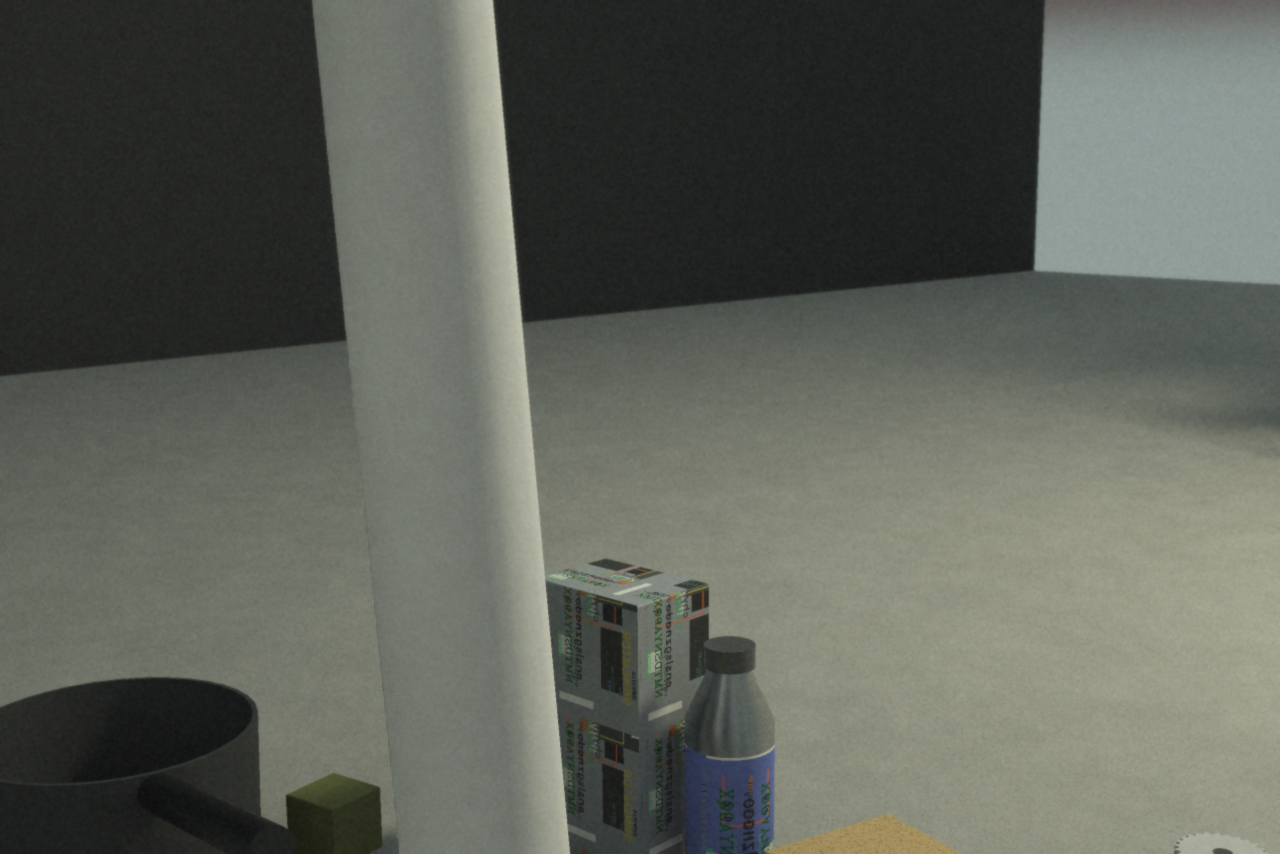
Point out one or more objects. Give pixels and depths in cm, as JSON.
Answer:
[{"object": "box", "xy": [625, 701], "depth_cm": 86.8}]

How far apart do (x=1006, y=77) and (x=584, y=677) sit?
4.753 m

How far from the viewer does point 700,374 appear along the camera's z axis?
9.679ft

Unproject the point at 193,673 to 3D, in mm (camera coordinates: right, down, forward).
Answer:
(-374, 207, 1252)

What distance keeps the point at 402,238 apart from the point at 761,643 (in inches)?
36.63

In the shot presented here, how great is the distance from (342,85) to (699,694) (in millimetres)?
509

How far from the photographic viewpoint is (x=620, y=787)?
0.881 metres

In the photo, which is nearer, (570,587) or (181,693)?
(570,587)

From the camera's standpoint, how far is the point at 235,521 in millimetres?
1779

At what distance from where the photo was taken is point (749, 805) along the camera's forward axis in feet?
2.806

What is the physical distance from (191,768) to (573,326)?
3.016 metres

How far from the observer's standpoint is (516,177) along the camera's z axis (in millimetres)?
3829

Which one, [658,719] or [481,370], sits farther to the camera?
[658,719]

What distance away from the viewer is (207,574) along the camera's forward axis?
5.091 ft

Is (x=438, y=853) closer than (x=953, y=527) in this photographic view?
Yes

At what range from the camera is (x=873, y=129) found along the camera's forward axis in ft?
15.686

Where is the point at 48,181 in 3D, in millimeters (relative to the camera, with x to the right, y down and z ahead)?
(-1196, -497, 3022)

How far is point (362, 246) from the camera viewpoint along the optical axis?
44.2cm
